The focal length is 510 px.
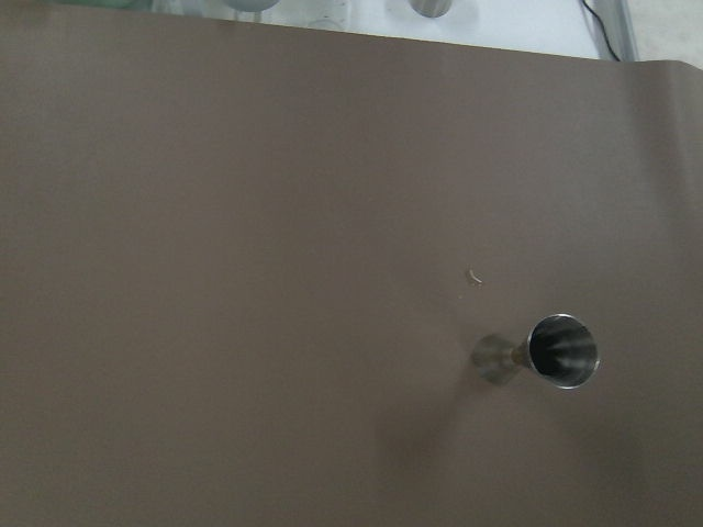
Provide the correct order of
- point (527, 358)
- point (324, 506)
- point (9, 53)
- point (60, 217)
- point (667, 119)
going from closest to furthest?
point (527, 358) → point (324, 506) → point (60, 217) → point (9, 53) → point (667, 119)

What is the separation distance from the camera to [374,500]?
0.400 metres

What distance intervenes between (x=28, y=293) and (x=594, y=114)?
54.3cm

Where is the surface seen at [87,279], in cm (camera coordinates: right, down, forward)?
(-22.0, 1.1, 42.4)

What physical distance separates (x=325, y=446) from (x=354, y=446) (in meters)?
0.023

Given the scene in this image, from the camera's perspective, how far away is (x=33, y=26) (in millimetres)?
481

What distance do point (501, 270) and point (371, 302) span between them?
0.121 meters

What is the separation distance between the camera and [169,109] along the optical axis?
18.52 inches

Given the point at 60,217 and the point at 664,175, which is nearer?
the point at 60,217

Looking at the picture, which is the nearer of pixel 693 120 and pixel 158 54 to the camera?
pixel 158 54

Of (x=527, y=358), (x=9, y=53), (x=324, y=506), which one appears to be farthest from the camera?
(x=9, y=53)

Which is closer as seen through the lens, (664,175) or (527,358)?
(527,358)

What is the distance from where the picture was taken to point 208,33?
49.5 centimetres

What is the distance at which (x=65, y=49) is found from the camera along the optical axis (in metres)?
0.477

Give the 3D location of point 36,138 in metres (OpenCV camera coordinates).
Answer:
(-0.280, -0.113, 0.452)

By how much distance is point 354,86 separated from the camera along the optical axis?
0.494 metres

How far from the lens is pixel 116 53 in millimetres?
481

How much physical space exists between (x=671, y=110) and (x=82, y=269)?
578 mm

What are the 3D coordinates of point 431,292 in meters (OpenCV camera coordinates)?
(0.069, 0.023, 0.448)

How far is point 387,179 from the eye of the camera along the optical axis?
18.58 inches

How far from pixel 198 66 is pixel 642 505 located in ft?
1.800

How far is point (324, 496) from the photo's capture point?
0.397 m

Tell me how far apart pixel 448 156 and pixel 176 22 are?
0.294m
